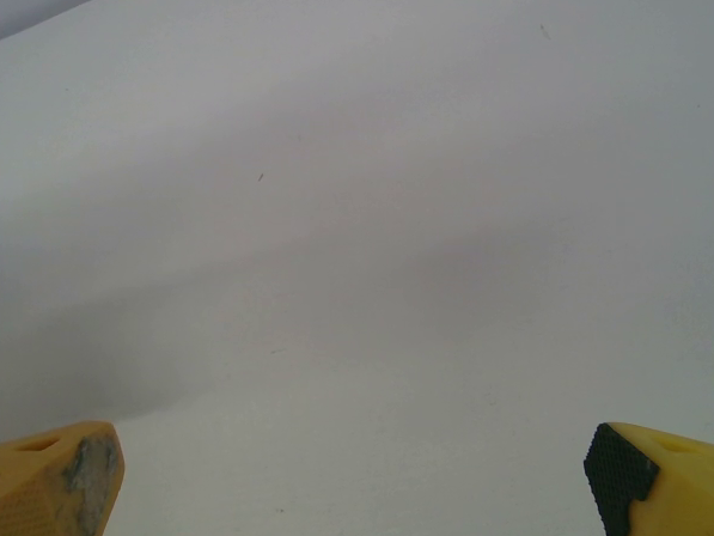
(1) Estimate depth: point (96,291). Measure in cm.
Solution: 30.5 cm
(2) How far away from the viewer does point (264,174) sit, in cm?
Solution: 30.8 cm
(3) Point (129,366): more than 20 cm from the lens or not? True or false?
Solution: true
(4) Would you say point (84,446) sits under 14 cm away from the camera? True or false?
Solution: true
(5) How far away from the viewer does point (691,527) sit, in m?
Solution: 0.067 m
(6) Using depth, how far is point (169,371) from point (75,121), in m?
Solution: 0.238 m
